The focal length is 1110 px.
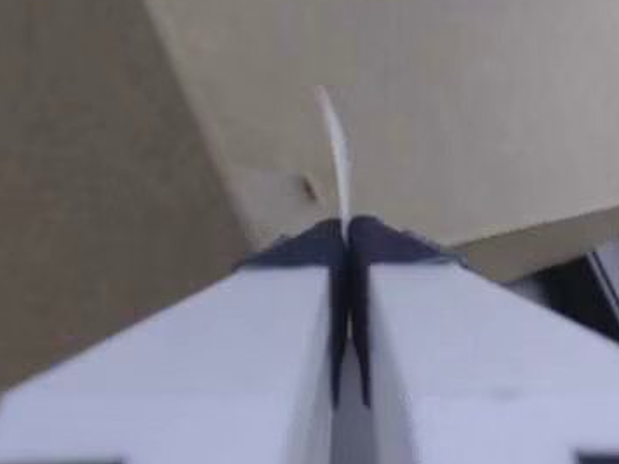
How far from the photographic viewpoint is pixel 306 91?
8.04 inches

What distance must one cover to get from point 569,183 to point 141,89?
0.462 ft

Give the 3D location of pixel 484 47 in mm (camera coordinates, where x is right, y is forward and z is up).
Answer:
(44, 280, 47)

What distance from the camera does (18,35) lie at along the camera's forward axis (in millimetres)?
193

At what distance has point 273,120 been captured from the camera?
7.51 inches

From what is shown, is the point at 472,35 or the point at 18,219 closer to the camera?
the point at 18,219

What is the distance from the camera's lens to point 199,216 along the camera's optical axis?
0.175 metres

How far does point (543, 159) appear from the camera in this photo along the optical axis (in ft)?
0.912

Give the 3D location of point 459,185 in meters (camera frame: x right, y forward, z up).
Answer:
(0.032, 0.235, 0.010)

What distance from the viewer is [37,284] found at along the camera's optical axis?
0.195 metres

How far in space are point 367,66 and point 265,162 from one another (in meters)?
0.053

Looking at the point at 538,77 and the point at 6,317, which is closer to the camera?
the point at 6,317

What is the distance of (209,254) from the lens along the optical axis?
174 millimetres

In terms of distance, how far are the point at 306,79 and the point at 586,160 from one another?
12.2 cm

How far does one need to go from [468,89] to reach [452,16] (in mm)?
24

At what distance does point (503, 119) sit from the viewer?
0.883ft

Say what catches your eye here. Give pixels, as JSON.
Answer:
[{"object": "tape", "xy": [339, 148]}]
